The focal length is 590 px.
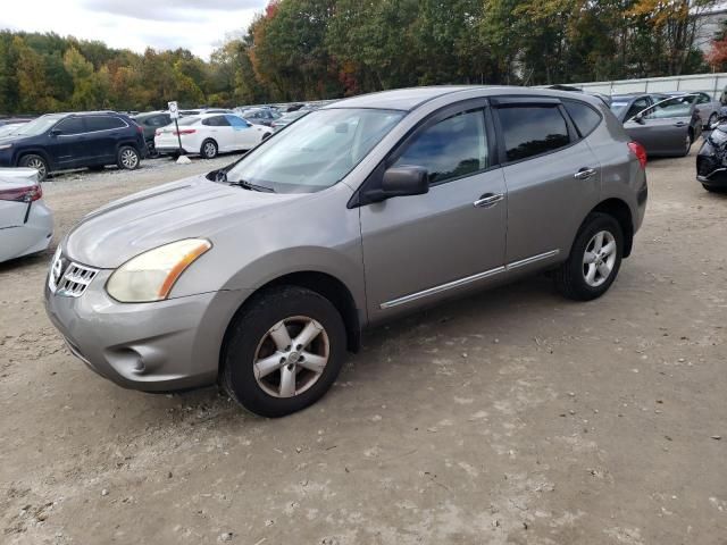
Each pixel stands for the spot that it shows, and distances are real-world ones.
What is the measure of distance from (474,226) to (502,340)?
35.3 inches

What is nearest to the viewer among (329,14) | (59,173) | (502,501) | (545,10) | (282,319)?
(502,501)

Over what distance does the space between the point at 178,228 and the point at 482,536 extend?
6.64 feet

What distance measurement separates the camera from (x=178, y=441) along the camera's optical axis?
10.3ft

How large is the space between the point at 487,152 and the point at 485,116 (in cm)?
26

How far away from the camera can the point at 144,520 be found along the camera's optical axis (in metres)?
2.58

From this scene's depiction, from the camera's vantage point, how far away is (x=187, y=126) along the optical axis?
1847 centimetres

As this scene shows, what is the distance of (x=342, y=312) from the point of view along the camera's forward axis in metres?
3.47

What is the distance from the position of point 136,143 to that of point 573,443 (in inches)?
639

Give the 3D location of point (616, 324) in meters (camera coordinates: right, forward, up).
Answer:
(1.87, 4.37, -0.38)

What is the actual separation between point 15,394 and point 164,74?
218ft

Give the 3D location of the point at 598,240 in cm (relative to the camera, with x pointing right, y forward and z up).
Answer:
(186, 469, 26)

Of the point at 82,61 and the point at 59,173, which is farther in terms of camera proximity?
the point at 82,61

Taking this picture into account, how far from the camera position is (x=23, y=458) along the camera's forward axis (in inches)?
121

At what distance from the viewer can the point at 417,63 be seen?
50.2 metres

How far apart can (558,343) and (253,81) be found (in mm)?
73368

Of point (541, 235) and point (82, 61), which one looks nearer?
point (541, 235)

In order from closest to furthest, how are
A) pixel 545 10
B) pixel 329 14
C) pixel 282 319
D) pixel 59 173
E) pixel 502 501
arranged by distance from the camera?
pixel 502 501
pixel 282 319
pixel 59 173
pixel 545 10
pixel 329 14

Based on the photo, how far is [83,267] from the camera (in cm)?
304

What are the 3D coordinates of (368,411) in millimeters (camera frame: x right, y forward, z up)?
(29, 3334, -784)

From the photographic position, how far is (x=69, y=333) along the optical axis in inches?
119

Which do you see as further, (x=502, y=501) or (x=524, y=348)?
(x=524, y=348)

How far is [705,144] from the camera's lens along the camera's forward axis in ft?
28.4
